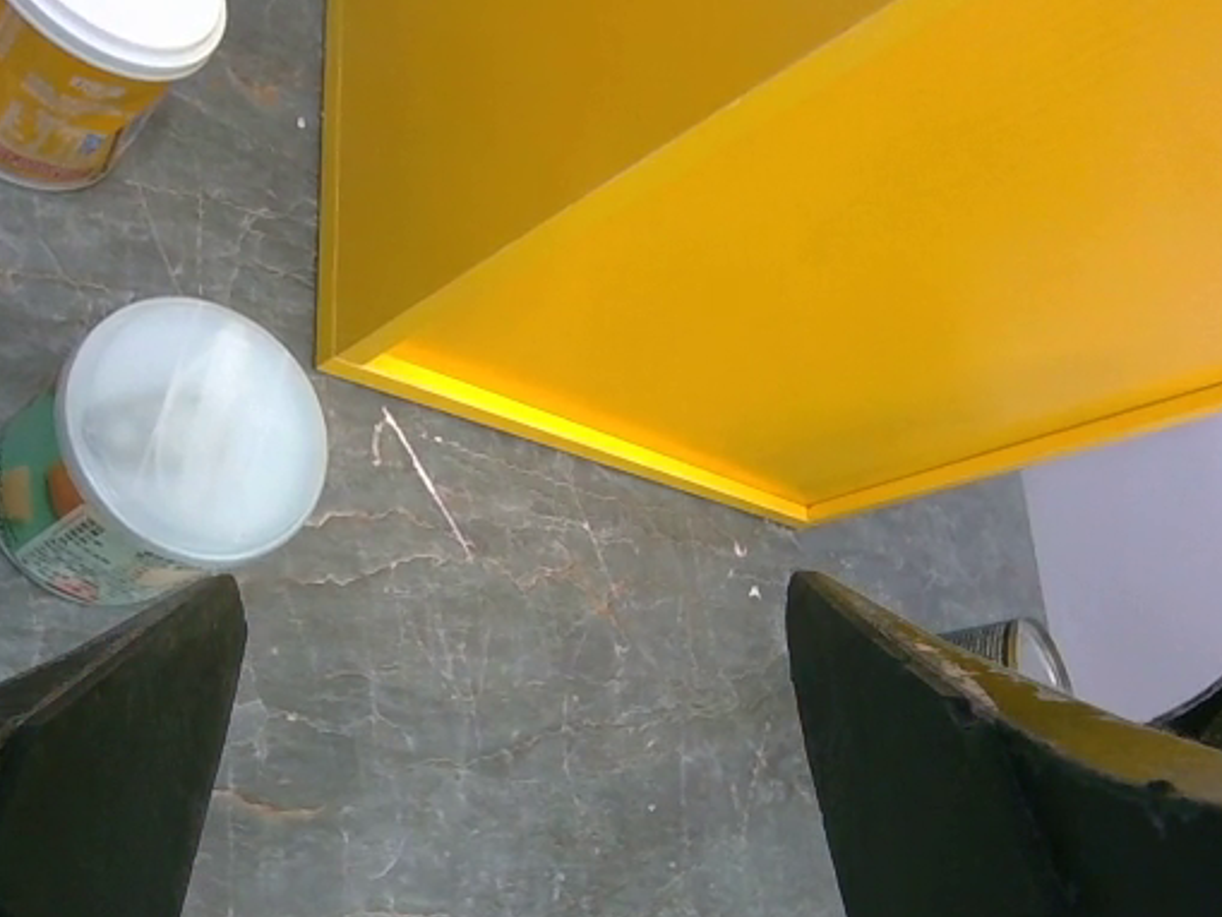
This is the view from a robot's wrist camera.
Q1. Is the breadth of the translucent-lidded can near <169, 459> smaller than 12 cm? (Y/N)
A1. Y

Q2. Give me the depth of the translucent-lidded can near <169, 459>.
A2. Estimated at 21.8 cm.

Q3. Tell me the distance from the viewpoint to the white-lidded orange can near <80, 3>.
A3. Roughly 23.2 cm.

Q4. How long is the translucent-lidded can near <169, 459> in actual size?
A4. It's about 9.0 cm long.

